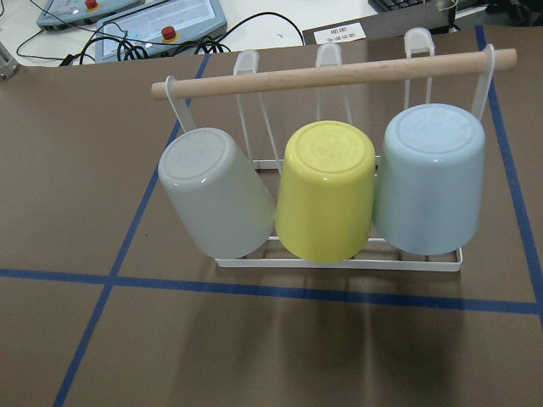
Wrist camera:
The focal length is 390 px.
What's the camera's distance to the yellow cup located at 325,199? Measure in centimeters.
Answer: It's about 24.8 centimetres away.
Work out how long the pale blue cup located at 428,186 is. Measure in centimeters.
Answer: It's about 10.5 centimetres long.
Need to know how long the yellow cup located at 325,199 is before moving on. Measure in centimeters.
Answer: Maybe 10.4 centimetres.
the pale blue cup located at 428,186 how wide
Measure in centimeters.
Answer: Somewhere near 6.5 centimetres.
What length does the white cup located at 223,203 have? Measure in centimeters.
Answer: That's around 9.9 centimetres.
